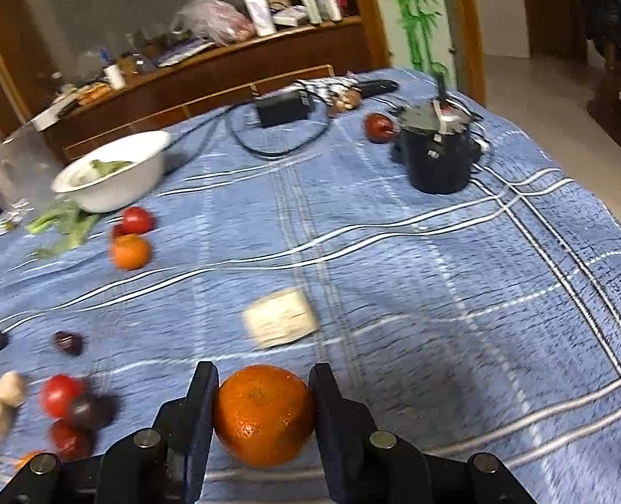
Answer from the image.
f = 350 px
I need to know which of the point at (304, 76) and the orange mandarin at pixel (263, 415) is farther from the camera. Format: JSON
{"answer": "point at (304, 76)"}
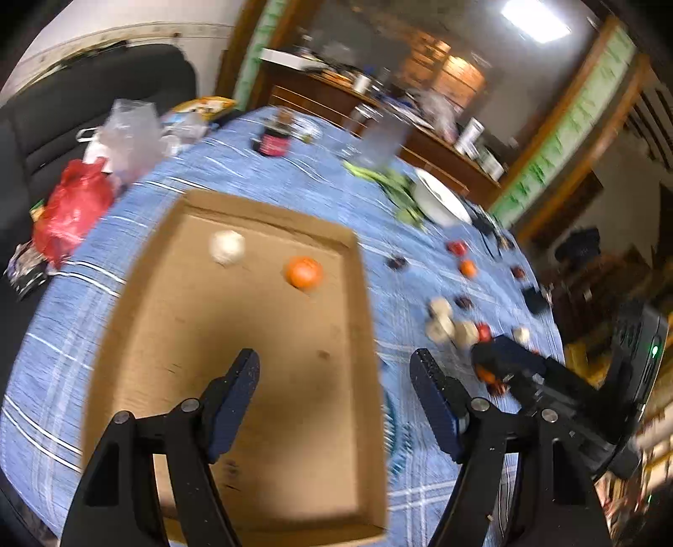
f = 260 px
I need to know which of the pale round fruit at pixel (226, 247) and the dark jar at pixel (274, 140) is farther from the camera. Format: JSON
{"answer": "dark jar"}
